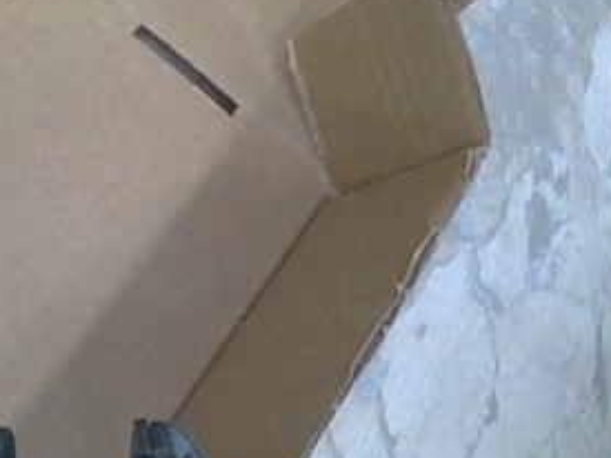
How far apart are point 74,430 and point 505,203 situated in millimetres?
165

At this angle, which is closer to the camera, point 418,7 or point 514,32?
point 418,7

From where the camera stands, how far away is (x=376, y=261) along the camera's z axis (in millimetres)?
204

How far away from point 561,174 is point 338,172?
120mm

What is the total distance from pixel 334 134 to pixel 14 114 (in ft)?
0.255

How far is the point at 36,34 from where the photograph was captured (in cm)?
21.5

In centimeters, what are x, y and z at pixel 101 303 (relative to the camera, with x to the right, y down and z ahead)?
(-4.7, 1.7, 21.6)

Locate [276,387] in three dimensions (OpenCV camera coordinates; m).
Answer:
(-0.006, 0.032, 0.195)

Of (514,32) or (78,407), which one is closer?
(78,407)

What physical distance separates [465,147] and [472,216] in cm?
9.7

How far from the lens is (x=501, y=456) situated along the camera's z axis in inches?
11.77

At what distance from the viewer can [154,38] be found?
0.768 ft

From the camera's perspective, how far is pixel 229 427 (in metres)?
0.196

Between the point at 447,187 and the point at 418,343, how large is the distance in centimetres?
8.9

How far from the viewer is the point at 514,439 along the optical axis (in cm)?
30.4

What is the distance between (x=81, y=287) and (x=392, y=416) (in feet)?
0.336

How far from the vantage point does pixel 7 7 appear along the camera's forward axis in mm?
211

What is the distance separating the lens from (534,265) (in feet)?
1.050

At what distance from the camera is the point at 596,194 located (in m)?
0.346

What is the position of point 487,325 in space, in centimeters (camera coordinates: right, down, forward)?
(5.4, 3.0, 30.2)
